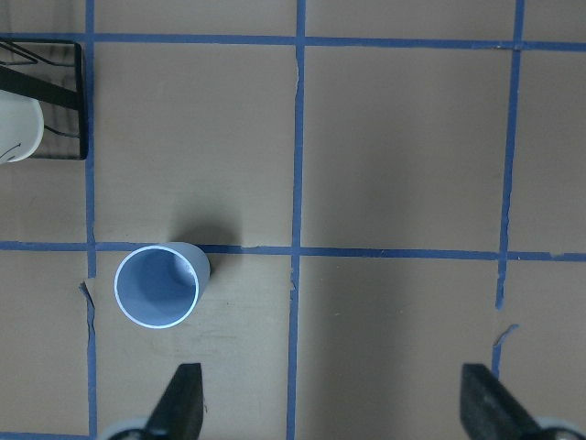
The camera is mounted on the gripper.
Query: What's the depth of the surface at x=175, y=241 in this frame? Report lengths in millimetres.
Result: I'd estimate 495 mm.
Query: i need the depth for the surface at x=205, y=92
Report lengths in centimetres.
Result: Around 48.0 cm.
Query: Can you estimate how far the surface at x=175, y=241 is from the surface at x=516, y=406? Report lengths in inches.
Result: Approximately 16.9 in.
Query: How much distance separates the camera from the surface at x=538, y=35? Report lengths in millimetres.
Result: Close to 470 mm.
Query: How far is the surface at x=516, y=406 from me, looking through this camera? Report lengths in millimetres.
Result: Depth: 116 mm.
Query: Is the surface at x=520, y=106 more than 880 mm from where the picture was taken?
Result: nope
